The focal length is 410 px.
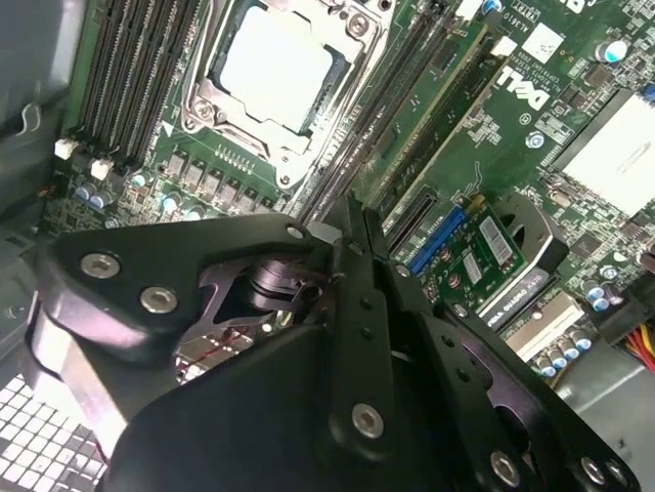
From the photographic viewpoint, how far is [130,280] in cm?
7.3

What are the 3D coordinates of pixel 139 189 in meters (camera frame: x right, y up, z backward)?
(-0.105, 0.030, -0.228)

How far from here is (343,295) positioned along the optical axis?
0.313ft

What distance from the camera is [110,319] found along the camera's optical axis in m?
0.07

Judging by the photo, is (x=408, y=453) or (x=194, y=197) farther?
(x=194, y=197)

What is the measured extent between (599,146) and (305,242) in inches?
5.74

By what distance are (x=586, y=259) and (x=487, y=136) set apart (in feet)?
0.30

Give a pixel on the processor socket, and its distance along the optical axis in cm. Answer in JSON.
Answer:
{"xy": [277, 73], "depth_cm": 18.4}

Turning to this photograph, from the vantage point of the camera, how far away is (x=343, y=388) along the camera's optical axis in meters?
0.07

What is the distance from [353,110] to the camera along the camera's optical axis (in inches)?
7.58

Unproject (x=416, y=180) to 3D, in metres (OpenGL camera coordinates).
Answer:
(0.044, 0.030, -0.199)

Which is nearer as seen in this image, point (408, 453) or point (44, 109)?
point (408, 453)

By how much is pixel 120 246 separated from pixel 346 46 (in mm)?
140

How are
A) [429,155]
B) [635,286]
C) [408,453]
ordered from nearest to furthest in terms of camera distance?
[408,453], [429,155], [635,286]

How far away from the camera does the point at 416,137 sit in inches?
7.69

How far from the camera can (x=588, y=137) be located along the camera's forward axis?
180 millimetres

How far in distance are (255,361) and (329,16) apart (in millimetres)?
154

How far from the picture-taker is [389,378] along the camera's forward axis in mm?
76
